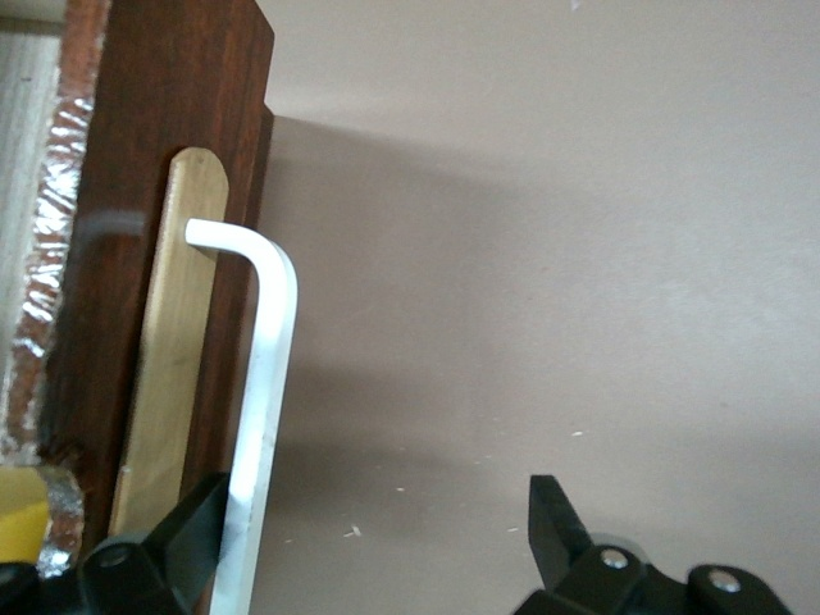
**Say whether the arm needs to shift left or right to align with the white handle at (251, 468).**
left

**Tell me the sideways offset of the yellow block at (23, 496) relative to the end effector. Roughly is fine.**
9 cm left

